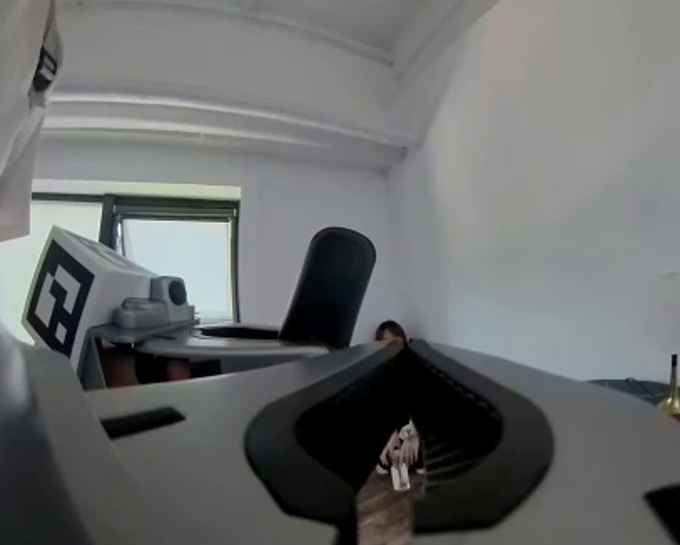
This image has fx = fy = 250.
please estimate depth for pixel (448, 114)
Answer in cm. A rough figure will do. Tell me briefly.
Maybe 115 cm.

What's the distance from my viewpoint to the office chair at (331, 281) (cm)? A rough figure will do. Tell me briefly.
16 cm, roughly.

What is the Euclidean distance between the office chair at (331, 281) and pixel (490, 241) (cm)? A rough figure will do. Tell me briefly.
I get 110 cm.

Is pixel (448, 54) or is pixel (577, 146) the farther one from the camera? Tell me briefly.
The farther one is pixel (448, 54).

Which is closer to the camera if you compare pixel (258, 162) and pixel (482, 186)? Tell me briefly.
Pixel (482, 186), it seems.

Given pixel (622, 218) and pixel (490, 241), return the one farther from the camera. Tell me briefly.
Pixel (490, 241) lies farther out.

Say how far pixel (448, 114) is from pixel (482, 186). Answer in cm. A rough figure will do. Tell me briefly.
That's roughly 52 cm.

